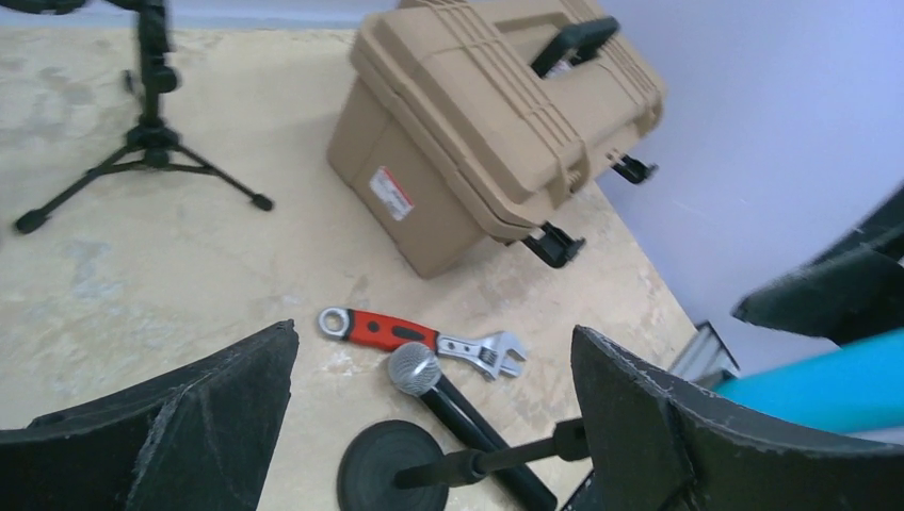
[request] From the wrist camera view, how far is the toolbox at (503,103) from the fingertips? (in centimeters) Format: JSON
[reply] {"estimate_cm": 32.0}
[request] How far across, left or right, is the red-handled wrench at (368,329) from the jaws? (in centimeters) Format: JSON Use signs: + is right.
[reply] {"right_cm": -8.5}
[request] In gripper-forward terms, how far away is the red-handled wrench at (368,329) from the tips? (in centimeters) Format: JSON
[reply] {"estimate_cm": 18.0}
